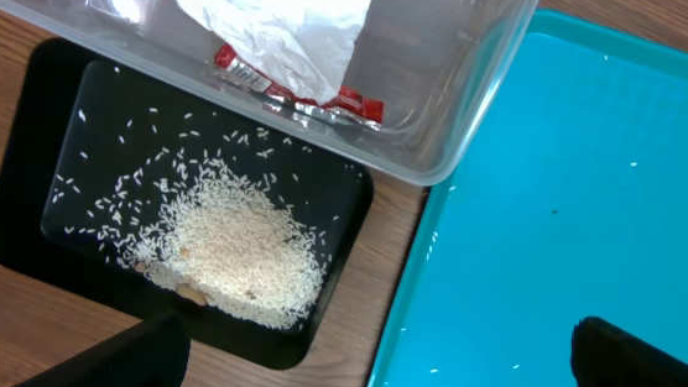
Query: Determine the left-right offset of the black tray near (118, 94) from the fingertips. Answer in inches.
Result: To be in line with the black tray near (118, 94), the fingertips should slide 9 inches left.
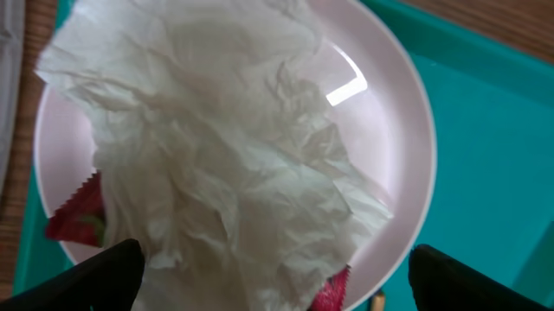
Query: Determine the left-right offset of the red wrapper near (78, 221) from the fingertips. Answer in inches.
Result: To be in line with the red wrapper near (78, 221), the fingertips should slide 3 inches left.
